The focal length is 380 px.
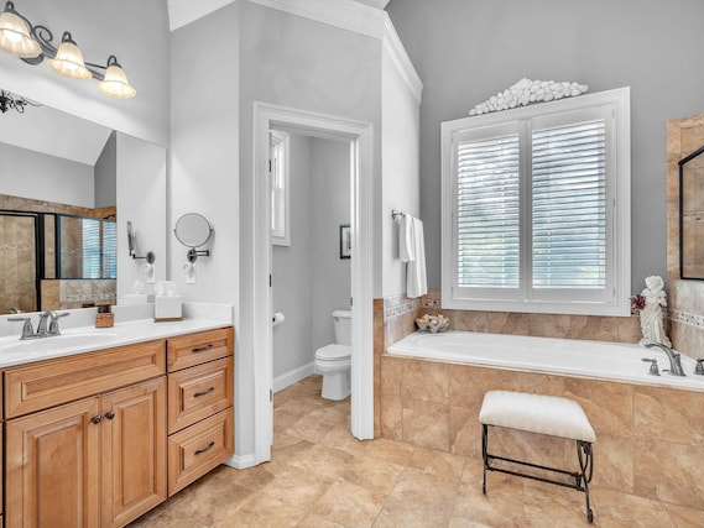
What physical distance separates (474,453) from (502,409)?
546 millimetres

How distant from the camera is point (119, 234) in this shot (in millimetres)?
2119

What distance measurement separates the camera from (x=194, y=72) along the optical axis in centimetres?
227

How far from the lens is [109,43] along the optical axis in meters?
2.07

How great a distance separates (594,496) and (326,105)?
263 cm

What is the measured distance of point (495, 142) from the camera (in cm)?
315

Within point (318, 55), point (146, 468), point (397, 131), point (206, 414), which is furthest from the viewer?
point (397, 131)

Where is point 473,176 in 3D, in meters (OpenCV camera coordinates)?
(1.02, -0.74, 3.23)

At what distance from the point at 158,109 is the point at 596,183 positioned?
3086mm

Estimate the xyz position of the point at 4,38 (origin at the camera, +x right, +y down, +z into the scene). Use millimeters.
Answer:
(-1472, -953, 1523)

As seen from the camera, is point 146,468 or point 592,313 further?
point 592,313

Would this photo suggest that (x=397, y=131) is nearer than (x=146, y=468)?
No

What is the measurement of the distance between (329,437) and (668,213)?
2816 mm

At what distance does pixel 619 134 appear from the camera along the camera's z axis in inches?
111

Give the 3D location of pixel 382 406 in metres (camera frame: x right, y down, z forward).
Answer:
(0.20, 0.96, 2.55)

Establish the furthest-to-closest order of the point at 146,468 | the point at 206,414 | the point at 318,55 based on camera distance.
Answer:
the point at 318,55
the point at 206,414
the point at 146,468

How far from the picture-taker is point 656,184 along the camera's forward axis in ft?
9.12

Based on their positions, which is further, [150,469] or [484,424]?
[484,424]

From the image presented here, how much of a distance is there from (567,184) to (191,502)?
320 cm

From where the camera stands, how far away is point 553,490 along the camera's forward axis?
6.65 feet

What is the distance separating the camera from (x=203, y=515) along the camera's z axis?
172cm

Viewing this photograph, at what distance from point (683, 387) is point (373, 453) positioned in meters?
1.65

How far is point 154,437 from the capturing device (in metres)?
1.68
